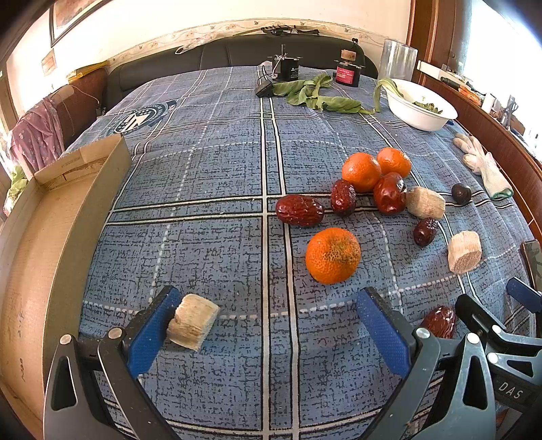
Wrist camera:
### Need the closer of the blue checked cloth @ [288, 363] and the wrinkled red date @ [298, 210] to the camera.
the blue checked cloth

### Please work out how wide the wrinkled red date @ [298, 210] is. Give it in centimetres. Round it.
about 2cm

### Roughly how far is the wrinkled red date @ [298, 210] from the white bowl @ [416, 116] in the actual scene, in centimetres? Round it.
about 29cm

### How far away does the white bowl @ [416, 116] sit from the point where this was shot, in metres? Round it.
about 0.23m

